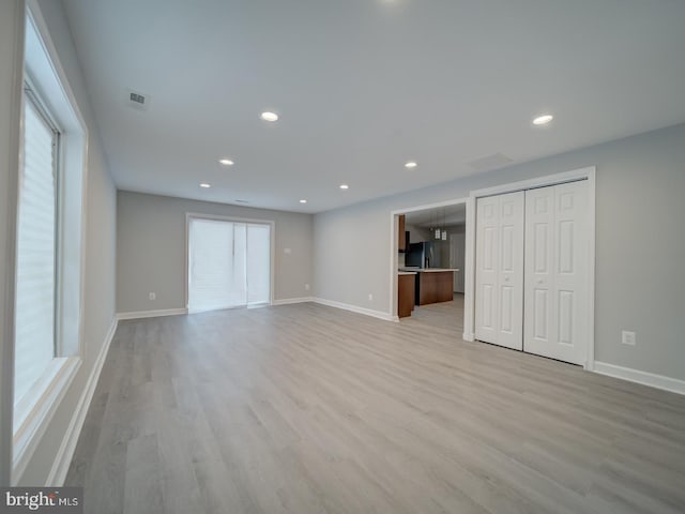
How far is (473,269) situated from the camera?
4094mm

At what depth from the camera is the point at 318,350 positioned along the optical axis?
3615mm

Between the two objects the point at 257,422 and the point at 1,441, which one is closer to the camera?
the point at 1,441

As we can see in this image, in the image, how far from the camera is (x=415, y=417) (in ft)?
6.95

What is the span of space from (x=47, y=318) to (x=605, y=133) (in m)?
4.85

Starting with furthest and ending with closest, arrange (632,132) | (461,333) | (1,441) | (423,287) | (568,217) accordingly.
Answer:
(423,287), (461,333), (568,217), (632,132), (1,441)

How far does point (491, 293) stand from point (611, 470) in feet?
8.18

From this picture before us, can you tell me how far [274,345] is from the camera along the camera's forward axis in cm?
383

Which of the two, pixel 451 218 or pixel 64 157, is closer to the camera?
pixel 64 157

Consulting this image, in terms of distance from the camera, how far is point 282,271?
286 inches

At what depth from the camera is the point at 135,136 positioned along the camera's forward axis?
115 inches

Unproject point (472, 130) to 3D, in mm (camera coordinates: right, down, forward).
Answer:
(1269, -1238, 2670)

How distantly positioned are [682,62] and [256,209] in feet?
22.1

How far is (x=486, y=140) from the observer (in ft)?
9.52

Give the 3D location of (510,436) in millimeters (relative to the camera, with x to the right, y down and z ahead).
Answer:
(1160, 1242, 1895)

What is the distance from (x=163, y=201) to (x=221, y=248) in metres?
1.52

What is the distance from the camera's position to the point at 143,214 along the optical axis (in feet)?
18.0

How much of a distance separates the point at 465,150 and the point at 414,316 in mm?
3709

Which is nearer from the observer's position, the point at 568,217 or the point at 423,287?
the point at 568,217

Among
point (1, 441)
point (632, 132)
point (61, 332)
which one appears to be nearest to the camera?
point (1, 441)

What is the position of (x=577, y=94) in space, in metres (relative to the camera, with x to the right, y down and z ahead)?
(1.79, -1.24, 2.09)

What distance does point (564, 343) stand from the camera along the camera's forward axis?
10.7 feet

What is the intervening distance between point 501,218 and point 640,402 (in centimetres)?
233
